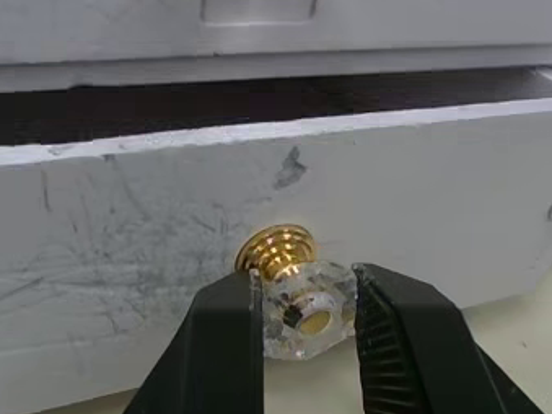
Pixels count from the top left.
Say which is nearer to the lens: the spot at (329, 31) or the spot at (31, 173). Answer: spot at (31, 173)
Report the point-to-point distance between the spot at (77, 39) and the spot at (329, 31). (in centimetres) Just the number. Answer: 4.2
Distance of the spot at (176, 188) from the lens in centimetres? Just the number. Answer: 9.3
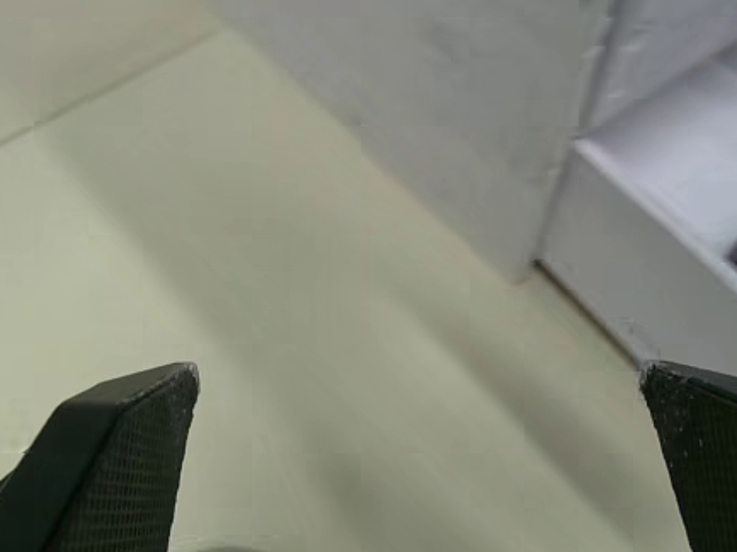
Report the point-to-point distance between the spot at (159, 302) and the spot at (538, 515). (in centimetres) Just the number. Answer: 13.7
Distance of the spot at (610, 293) from the lens in centimetres? Just the number. Answer: 19.7
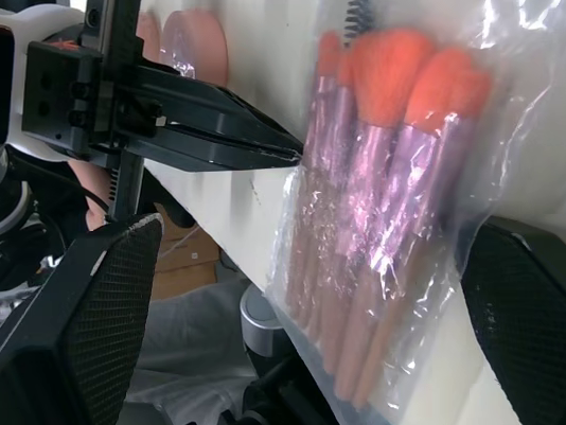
Report the point-to-point distance between the spot at (136, 359) and the spot at (215, 182). (in centimetres) Just the number. Answer: 14.6
Distance of the spot at (392, 277) from the lens in centimetres? Just the number. Answer: 11.4
